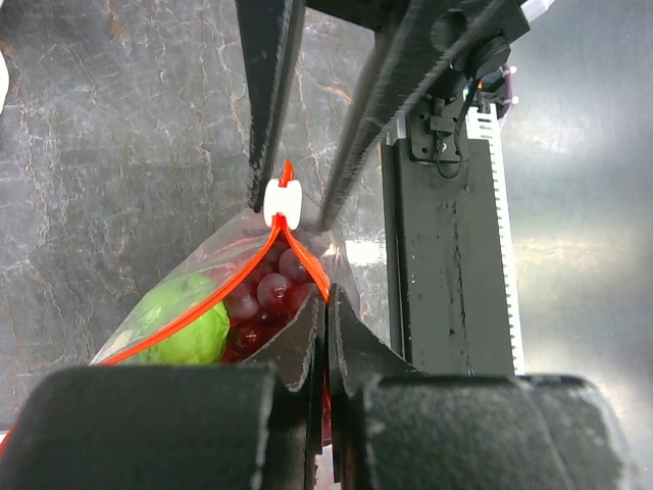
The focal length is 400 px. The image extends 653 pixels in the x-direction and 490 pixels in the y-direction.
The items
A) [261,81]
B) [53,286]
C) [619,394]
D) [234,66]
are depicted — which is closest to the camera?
[261,81]

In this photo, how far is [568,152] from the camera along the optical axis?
1.613 feet

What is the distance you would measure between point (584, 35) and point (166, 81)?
0.538 m

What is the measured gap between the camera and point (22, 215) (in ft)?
1.136

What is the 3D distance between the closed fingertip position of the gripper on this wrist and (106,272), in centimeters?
28.5

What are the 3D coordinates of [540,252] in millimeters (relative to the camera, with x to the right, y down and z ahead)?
(238, 7, 455)

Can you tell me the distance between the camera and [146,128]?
0.384 meters

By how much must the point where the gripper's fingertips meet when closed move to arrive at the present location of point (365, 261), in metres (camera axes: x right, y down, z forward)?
(0.036, -0.003, 0.258)

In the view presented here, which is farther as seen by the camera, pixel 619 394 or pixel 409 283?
pixel 619 394

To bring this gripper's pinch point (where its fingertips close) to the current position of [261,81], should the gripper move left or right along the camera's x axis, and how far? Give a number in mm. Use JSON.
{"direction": "left", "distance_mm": 18}

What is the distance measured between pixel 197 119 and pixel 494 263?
0.346m

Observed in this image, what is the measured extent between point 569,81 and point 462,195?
23.8 cm

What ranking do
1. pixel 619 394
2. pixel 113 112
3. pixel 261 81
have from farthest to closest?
pixel 619 394 → pixel 113 112 → pixel 261 81

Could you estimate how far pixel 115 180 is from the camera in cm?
36.9

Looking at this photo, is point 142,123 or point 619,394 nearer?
point 142,123

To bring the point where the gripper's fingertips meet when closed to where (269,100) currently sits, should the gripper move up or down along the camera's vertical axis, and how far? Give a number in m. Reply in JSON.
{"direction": "up", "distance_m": 0.061}

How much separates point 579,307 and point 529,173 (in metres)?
0.165

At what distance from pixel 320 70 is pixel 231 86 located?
0.099 metres

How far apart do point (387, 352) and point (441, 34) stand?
0.258 ft

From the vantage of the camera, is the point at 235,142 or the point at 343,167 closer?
the point at 343,167

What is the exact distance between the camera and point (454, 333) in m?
0.412

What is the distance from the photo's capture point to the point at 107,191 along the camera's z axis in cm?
36.6

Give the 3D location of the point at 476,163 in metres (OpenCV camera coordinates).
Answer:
(0.165, -0.094, 0.455)

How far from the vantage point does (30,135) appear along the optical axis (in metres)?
0.360

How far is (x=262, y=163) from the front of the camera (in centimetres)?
13.2

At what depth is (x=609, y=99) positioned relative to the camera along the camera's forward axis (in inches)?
20.59

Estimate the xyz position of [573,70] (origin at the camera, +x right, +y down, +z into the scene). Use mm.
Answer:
(317, -230, 518)
